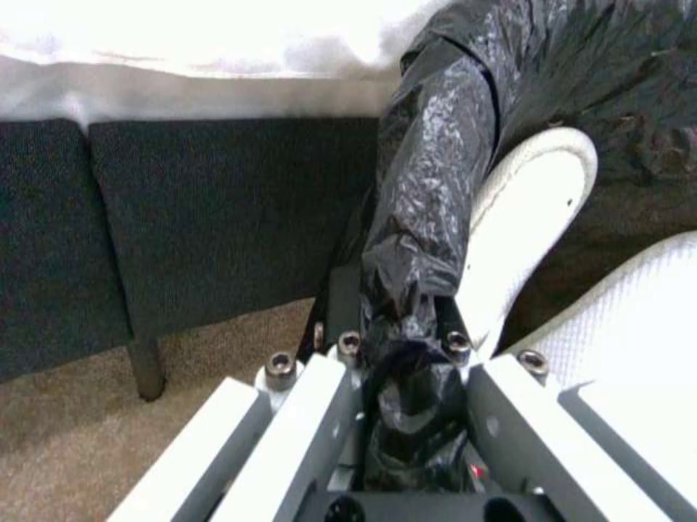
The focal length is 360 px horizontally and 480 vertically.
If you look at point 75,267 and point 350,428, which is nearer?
point 350,428

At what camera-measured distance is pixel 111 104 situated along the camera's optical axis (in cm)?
18.9

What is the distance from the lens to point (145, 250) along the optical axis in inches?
9.70

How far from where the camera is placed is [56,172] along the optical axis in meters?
0.194

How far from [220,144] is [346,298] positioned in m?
0.156

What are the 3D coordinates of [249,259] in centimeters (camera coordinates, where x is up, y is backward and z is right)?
(0.0, -29.6, -8.2)

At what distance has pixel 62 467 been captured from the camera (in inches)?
16.56

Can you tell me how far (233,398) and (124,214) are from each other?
189 millimetres

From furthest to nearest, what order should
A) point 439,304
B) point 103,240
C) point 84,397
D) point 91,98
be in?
point 84,397, point 103,240, point 91,98, point 439,304

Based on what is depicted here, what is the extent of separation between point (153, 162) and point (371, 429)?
0.623 ft

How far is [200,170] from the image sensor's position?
0.230 m

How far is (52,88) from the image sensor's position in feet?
0.563

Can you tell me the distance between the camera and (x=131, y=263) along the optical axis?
24.7 cm

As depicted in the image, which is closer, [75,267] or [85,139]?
[85,139]

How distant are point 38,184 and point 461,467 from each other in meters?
0.235

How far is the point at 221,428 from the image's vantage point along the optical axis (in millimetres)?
73

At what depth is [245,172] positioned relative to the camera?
0.247 metres

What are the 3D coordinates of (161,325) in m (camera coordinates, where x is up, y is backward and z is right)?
(-0.043, -0.299, -0.157)

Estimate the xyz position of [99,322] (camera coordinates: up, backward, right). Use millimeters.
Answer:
(-37, -269, -189)

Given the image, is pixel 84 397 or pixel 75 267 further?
pixel 84 397

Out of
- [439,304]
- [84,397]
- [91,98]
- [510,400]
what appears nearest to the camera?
[510,400]

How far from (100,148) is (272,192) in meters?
0.108

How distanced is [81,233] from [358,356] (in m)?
0.215
